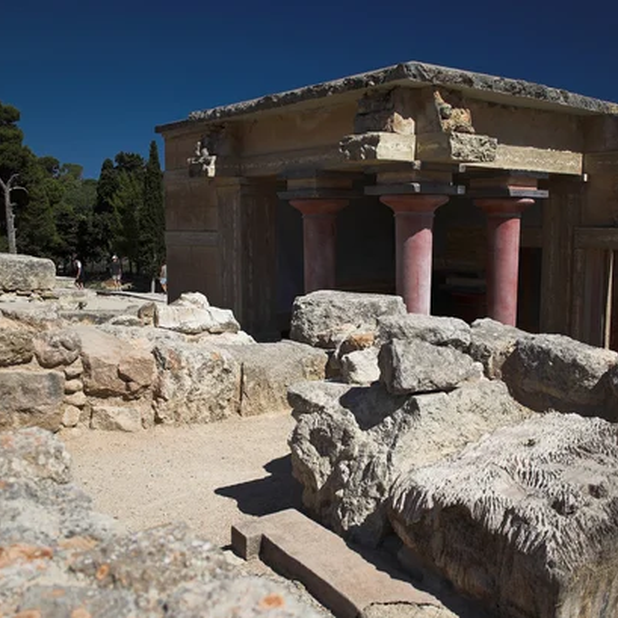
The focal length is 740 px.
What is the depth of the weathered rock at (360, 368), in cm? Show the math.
Edges: (340, 370), (380, 370)
Actual size ≈ 26.1 cm
Apparent size = 380 - 340 = 40 px
Depth = focal length × actual size / apparent size = 740 × 26.1 / 40 = 482.9 cm
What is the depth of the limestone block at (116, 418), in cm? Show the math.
Edges: (90, 417), (142, 420)
Actual size ≈ 36.3 cm
Apparent size = √((142 - 90)² + (420 - 417)²) = 52 px
Depth = focal length × actual size / apparent size = 740 × 36.3 / 52 = 516.6 cm
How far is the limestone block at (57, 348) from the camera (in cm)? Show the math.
Edges: (34, 348), (81, 348)
Actual size ≈ 31.5 cm
Apparent size = 81 - 34 = 47 px
Depth = focal length × actual size / apparent size = 740 × 31.5 / 47 = 496.0 cm
